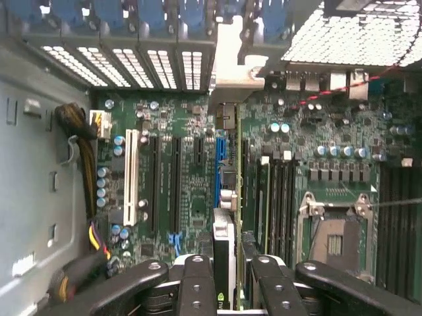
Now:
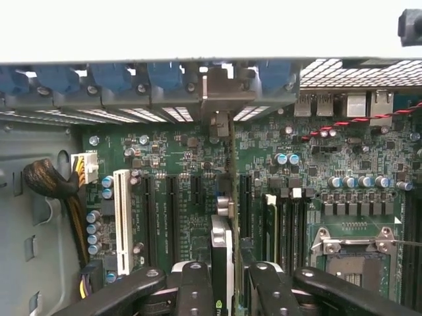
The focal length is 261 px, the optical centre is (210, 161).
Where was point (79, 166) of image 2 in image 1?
[97, 120]
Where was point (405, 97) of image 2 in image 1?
[379, 80]
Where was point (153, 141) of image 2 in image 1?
[162, 108]
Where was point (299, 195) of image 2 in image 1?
[289, 158]
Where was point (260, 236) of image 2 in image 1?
[253, 198]
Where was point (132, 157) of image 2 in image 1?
[142, 119]
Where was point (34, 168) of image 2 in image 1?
[65, 108]
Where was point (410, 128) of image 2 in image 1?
[384, 109]
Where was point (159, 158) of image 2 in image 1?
[167, 122]
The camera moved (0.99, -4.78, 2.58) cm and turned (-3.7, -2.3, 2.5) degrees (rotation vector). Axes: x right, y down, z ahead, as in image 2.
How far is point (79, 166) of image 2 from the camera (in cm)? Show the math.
Match in image 1: (97, 120)
Lens distortion: small
Without the rotation = (97, 120) rotated by (3.7, 2.3, -2.5) degrees = (106, 108)
Parallax in y = 108 - 166 = -58 px
Pixels from centre = 108 - 161 = -53 px
Depth = (focal length * move down - pixels from centre * move ahead) / parallax = (261 * (-4.78) - (-53) * 2.58) / (-58) = (-1247.58 - (-136.74)) / (-58) = -1110.84 / (-58) = 19.2 cm
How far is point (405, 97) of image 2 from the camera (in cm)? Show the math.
Match in image 1: (379, 80)
Lens distortion: small
Without the rotation = (379, 80) rotated by (3.7, 2.3, -2.5) degrees = (394, 51)
Parallax in y = 51 - 97 = -46 px
Pixels from centre = 51 - 161 = -110 px
Depth = (focal length * move down - pixels from centre * move ahead) / parallax = (261 * (-4.78) - (-110) * 2.58) / (-46) = (-1247.58 - (-283.8)) / (-46) = -963.78 / (-46) = 21.0 cm
